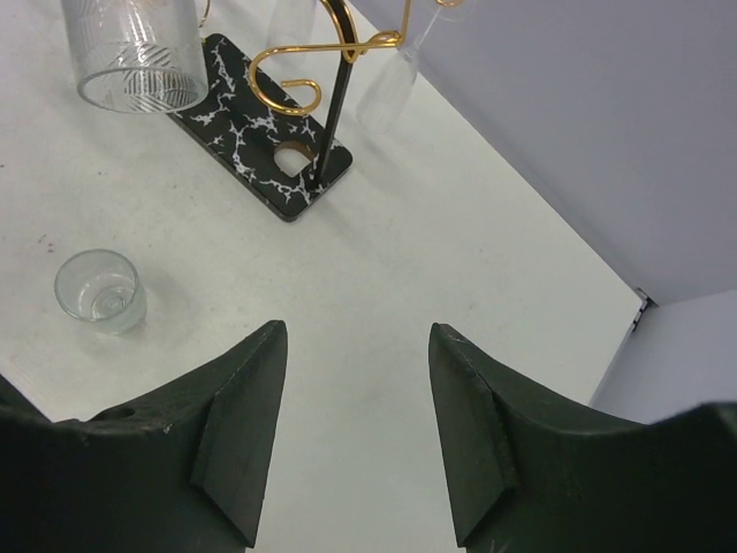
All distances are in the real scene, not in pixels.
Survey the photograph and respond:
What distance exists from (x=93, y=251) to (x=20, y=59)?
0.32 meters

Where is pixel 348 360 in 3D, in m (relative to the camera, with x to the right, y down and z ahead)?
(-0.023, 0.107, 0.570)

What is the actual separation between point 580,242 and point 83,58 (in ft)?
2.39

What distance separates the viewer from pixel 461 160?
2.350ft

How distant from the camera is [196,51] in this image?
0.25m

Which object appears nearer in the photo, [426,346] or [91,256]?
[91,256]

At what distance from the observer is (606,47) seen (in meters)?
0.55

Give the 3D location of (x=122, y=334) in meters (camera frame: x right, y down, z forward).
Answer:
(-0.269, 0.066, 0.496)

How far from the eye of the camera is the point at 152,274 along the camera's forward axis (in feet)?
1.72

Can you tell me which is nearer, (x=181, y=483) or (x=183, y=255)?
(x=181, y=483)

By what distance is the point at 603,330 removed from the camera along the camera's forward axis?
2.345 ft

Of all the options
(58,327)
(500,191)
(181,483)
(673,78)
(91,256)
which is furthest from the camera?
(500,191)

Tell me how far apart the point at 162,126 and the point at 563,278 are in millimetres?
622

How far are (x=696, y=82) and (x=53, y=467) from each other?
0.67 metres

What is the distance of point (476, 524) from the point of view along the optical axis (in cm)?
8.8

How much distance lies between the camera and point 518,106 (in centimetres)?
68.8

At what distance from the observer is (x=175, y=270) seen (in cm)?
53.4
